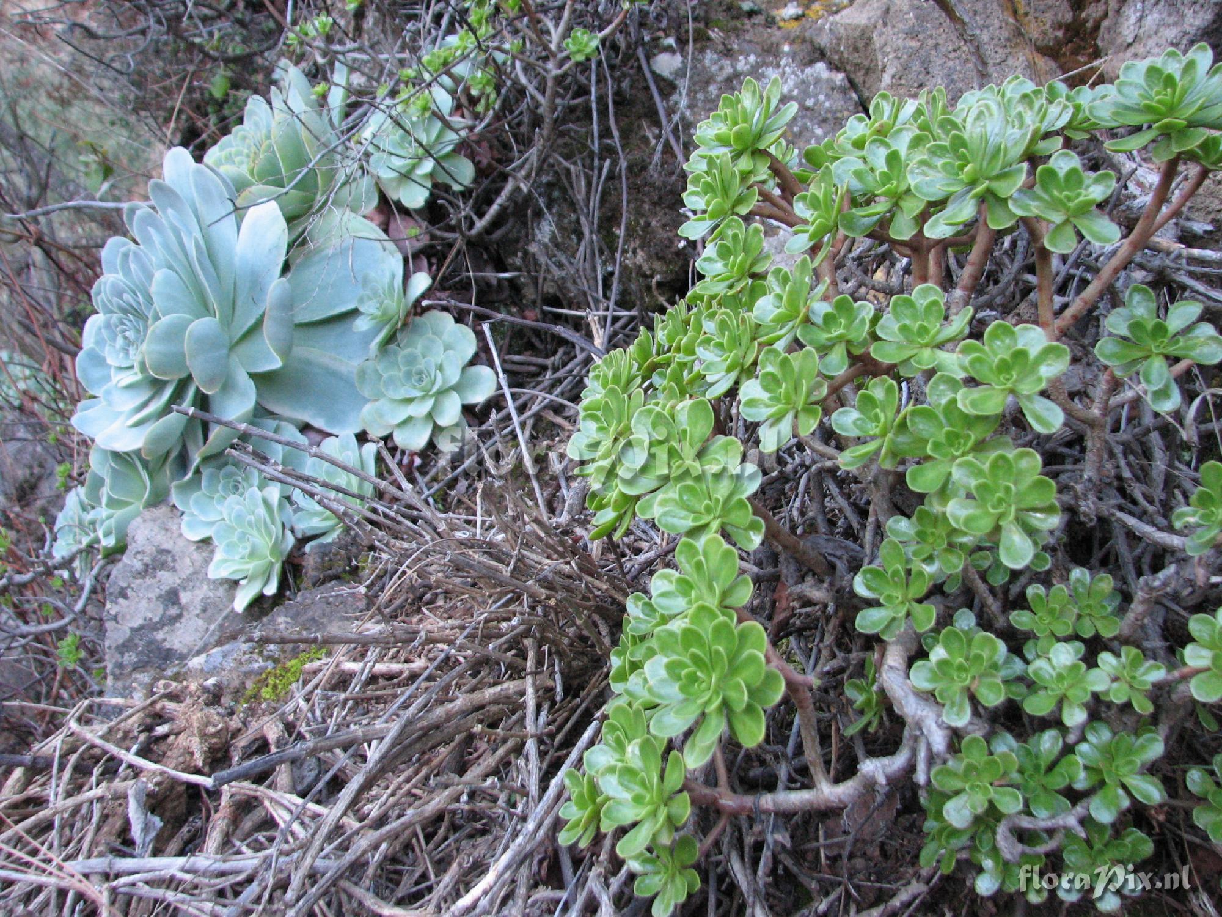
I'm about to grab the reddish-brown stem seen at [1123, 250]. How wide is it, in cm? -> 1.0 cm.
how wide is the aeonium spathulatum seen at [710, 681], more than 20 cm? (Y/N) -> N.
Give the 3D distance separating the aeonium spathulatum seen at [710, 681] and the reddish-brown stem seen at [1123, 250]. Report lengths in cm. -> 36.4 cm.
